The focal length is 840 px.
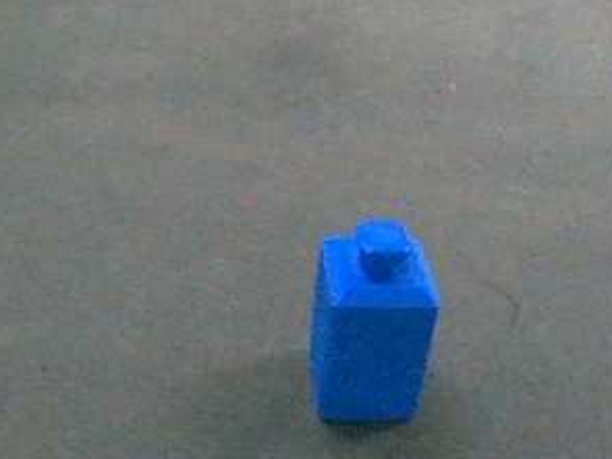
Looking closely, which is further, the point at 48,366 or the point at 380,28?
the point at 380,28

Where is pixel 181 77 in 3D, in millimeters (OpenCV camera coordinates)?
(-103, -125, 681)

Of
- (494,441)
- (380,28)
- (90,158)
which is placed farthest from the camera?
(380,28)

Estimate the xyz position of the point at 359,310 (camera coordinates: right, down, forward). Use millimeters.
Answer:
(22, 33, 348)

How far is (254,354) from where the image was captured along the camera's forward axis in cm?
41.8

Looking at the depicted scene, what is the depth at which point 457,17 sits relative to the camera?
85.2 centimetres

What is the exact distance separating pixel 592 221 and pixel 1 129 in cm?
40.8

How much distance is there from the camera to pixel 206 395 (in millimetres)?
393

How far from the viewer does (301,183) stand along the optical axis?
556 mm

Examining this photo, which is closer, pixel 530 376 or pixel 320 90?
pixel 530 376

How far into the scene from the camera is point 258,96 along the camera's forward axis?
66.5 cm

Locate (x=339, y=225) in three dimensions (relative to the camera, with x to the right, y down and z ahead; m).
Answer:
(0.020, -0.003, 0.516)

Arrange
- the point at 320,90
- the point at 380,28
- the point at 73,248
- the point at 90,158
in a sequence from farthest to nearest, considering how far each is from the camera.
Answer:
1. the point at 380,28
2. the point at 320,90
3. the point at 90,158
4. the point at 73,248

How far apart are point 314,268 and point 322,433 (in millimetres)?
120

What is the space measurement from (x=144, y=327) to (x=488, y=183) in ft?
0.869

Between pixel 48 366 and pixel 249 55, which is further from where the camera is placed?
pixel 249 55

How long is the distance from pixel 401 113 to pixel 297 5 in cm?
25.0

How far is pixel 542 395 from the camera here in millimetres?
411

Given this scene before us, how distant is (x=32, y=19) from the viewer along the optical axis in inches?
30.18

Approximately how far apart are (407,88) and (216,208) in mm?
246

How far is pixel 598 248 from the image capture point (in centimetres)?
52.0

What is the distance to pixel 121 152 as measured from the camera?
574 millimetres

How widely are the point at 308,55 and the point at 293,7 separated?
121 mm
